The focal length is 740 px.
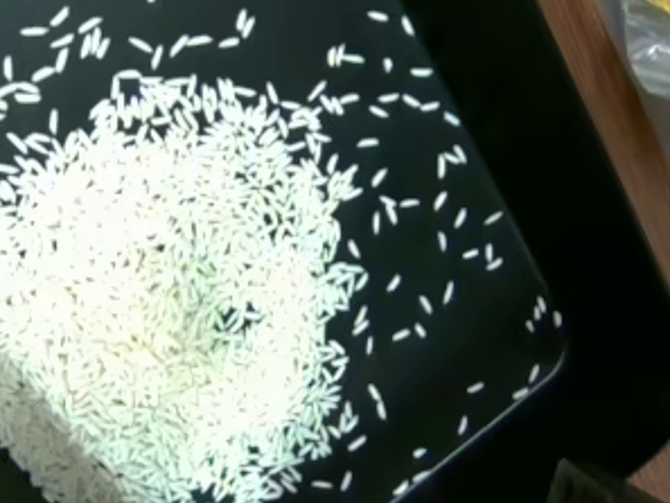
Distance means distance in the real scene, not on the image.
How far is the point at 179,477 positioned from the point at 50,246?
81 mm

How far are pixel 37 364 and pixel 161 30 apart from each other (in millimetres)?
98

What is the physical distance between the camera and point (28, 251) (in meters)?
0.186

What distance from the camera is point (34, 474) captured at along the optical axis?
197mm

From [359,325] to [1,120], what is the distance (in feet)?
0.401

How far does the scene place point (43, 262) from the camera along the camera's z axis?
18.8 centimetres

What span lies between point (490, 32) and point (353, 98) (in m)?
0.040

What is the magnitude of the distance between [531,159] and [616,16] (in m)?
0.062

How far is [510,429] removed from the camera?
0.859ft

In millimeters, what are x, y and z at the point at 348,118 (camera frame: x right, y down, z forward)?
(3, -39, 218)

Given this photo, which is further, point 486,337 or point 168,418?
point 486,337

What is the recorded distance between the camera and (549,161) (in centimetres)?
22.2

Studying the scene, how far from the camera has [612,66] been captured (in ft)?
0.843

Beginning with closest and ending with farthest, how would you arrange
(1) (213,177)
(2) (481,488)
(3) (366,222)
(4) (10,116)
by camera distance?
(4) (10,116), (1) (213,177), (3) (366,222), (2) (481,488)

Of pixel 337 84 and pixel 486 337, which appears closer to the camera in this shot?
pixel 337 84

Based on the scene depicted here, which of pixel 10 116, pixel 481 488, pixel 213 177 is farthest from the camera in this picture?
pixel 481 488

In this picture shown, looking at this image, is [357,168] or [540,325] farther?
[540,325]

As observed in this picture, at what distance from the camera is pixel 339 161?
0.219 metres

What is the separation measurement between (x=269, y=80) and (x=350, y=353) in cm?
8.7

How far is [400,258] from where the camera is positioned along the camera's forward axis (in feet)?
0.768

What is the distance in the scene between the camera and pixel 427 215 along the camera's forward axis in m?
0.235

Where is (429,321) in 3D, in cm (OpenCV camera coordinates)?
(2.9, 2.2, 24.3)

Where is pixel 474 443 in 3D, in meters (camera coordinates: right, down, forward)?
(0.046, 0.065, 0.260)
